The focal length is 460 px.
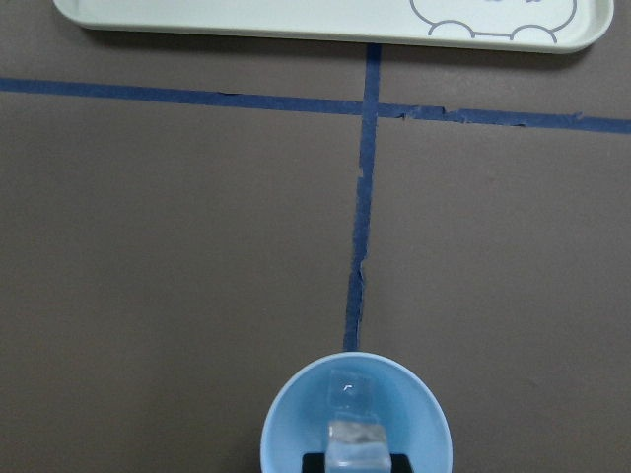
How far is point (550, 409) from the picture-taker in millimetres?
260

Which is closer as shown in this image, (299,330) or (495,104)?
(299,330)

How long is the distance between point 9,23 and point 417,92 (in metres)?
0.29

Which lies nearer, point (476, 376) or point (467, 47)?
point (476, 376)

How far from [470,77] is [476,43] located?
0.02 metres

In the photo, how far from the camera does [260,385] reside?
267mm

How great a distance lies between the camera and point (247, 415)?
0.868 feet

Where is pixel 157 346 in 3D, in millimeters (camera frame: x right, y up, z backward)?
(-96, -67, -274)

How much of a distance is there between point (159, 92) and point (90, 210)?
0.09 meters

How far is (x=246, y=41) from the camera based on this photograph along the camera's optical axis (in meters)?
0.31

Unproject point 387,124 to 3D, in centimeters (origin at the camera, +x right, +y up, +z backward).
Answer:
(4.6, 7.2, -29.5)

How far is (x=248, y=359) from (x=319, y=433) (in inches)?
2.30

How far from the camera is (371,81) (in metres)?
0.30

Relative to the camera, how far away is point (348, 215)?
28.5 cm

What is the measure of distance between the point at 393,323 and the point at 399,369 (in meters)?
0.06

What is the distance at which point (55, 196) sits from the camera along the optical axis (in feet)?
0.96

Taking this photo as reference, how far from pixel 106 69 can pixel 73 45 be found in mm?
32

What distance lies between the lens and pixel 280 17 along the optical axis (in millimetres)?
311

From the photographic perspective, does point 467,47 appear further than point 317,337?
Yes

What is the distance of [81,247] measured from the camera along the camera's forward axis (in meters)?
0.29

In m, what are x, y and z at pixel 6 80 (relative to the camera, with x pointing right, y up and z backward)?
(-0.213, 0.106, -0.311)
